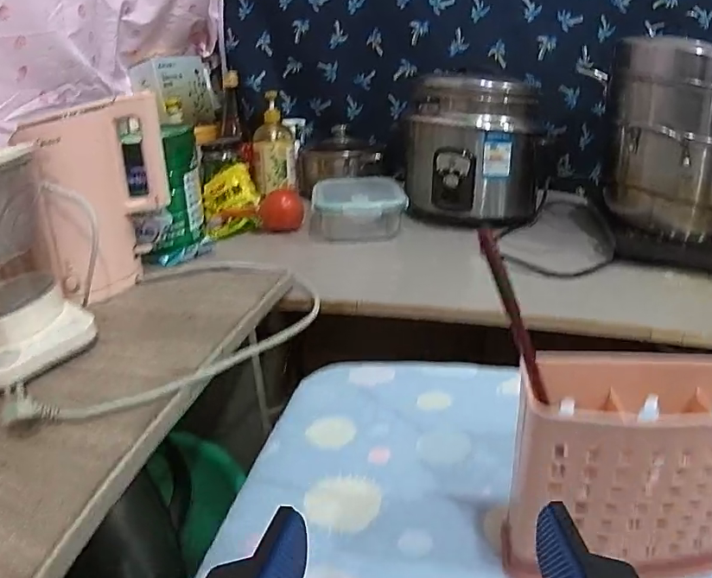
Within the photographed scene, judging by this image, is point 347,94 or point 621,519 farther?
point 347,94

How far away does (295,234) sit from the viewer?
0.90 metres

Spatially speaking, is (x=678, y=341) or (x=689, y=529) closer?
(x=689, y=529)

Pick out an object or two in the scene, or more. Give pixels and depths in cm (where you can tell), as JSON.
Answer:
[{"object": "pink holder", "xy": [643, 472], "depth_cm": 25.1}, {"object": "pink kettle", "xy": [98, 195]}, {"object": "blender", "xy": [12, 282], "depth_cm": 53.8}]

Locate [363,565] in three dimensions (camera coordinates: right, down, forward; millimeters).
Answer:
(2, 190, 333)

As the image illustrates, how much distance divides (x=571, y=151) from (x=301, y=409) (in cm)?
88.6

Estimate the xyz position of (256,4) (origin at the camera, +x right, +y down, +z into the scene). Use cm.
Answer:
(-24.6, -66.9, 110.4)

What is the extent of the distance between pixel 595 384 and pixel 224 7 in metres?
1.20

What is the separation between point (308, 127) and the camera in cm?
123.6

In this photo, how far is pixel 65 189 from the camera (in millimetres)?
557

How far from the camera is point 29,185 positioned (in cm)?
50.6

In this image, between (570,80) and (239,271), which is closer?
(239,271)

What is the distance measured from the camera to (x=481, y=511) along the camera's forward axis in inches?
14.59

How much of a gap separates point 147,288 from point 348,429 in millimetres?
342

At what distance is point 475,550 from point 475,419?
6.40 inches

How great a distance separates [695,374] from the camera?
11.35 inches

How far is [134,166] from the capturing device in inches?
25.88

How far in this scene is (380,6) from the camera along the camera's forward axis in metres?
1.04
